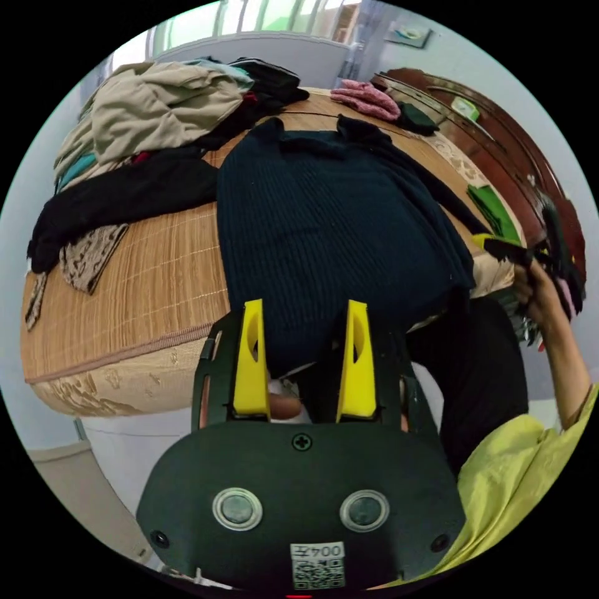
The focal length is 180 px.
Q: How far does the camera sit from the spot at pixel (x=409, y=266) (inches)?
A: around 11.6 in
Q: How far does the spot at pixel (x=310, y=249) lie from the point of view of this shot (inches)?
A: around 10.7 in
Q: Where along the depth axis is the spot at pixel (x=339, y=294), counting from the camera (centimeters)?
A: around 25.3 cm
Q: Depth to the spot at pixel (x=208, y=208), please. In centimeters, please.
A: around 28.9 cm
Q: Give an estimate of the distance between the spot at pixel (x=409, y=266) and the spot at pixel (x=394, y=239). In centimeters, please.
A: around 6.4 cm
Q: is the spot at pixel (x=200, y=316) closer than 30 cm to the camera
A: yes
